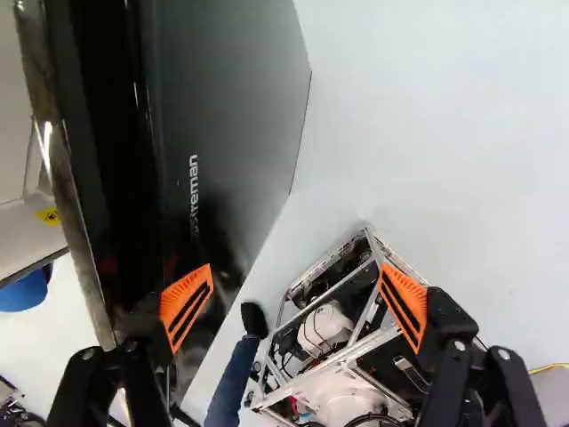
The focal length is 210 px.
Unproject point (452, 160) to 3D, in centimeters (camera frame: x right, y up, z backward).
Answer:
(58.6, 23.2, -77.6)

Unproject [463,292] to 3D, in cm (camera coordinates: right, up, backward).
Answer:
(80.4, -32.5, -99.1)

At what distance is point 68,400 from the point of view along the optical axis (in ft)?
0.260

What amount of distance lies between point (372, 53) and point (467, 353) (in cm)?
87.2

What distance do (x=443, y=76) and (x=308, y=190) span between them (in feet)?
1.942

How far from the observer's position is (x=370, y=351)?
0.509 metres

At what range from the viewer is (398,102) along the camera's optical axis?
73.0 centimetres

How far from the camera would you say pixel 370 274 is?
0.652m

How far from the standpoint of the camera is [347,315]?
0.664 metres

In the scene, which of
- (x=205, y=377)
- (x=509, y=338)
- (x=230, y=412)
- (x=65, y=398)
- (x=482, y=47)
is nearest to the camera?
(x=65, y=398)

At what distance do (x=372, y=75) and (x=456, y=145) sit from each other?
15.37 inches

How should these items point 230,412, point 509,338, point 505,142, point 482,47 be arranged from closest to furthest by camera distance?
point 482,47 → point 505,142 → point 230,412 → point 509,338

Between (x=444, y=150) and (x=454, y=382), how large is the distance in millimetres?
899

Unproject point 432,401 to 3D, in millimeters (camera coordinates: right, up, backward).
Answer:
(55, -70, -81)

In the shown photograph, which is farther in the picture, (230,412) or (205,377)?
(205,377)

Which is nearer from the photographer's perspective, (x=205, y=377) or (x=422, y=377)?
(x=422, y=377)

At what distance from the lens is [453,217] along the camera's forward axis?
2.810ft

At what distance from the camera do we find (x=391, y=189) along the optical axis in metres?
0.847

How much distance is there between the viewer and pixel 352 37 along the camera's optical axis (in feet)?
2.225

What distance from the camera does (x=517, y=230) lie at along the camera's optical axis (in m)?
0.845

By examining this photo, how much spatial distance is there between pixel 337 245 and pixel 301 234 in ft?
0.556

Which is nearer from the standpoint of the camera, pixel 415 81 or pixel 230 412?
pixel 415 81

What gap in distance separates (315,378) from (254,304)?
750mm
